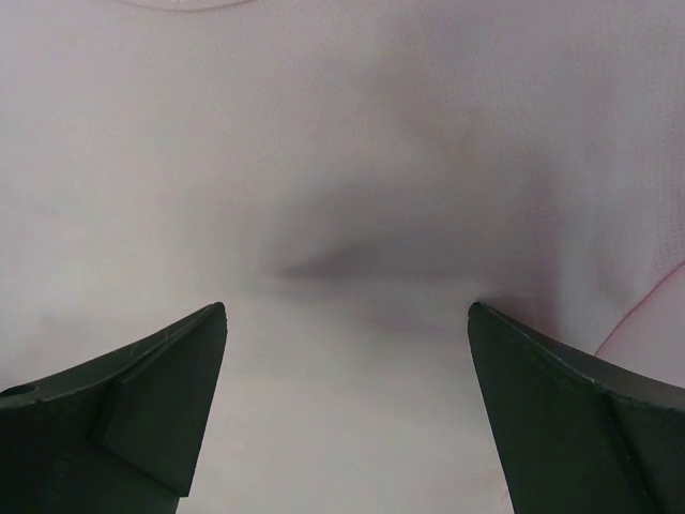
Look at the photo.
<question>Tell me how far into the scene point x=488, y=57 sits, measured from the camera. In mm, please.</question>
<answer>It's 117 millimeters away.</answer>
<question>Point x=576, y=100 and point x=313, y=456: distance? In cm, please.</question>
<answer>Around 18.6 centimeters.</answer>
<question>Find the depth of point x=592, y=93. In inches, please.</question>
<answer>Somewhere near 4.5 inches.</answer>
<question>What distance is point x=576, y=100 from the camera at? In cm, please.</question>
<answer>Roughly 11.6 centimeters.</answer>
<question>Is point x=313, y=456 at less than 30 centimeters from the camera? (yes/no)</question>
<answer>yes</answer>
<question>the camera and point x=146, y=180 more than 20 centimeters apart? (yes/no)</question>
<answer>no</answer>
